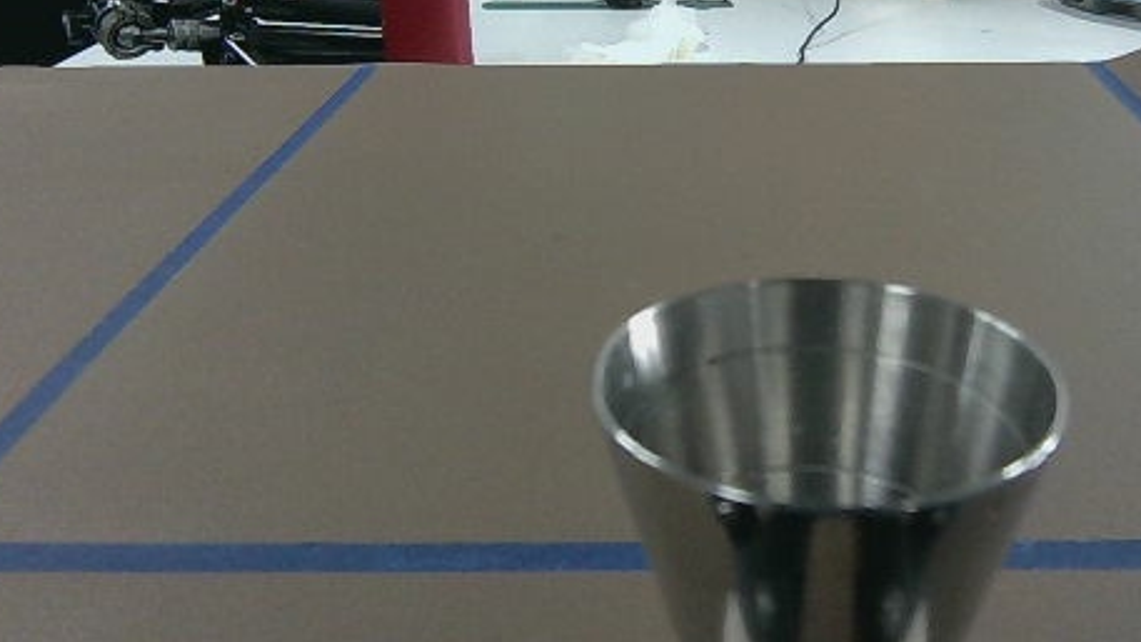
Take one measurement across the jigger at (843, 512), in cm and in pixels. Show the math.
Real size: about 4.3 cm
Opposite edges: (632, 512), (1019, 512)
Size in pixels = 1019 - 632 = 387 px
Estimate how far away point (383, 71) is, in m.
0.64
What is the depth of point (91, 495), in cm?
29.9
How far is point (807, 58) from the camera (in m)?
1.03
